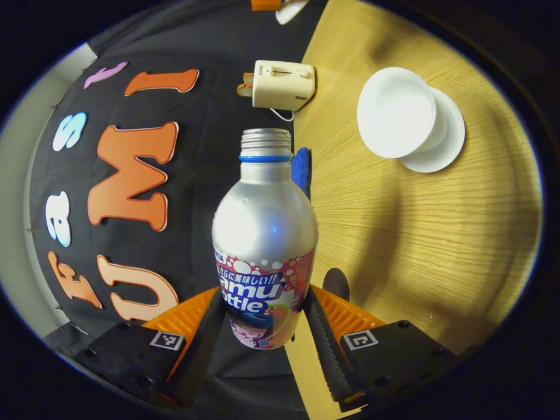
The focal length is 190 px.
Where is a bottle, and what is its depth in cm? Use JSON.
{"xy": [264, 226], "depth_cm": 8.4}
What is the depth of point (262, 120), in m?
0.547
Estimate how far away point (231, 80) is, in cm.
47.8
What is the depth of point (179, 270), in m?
0.475
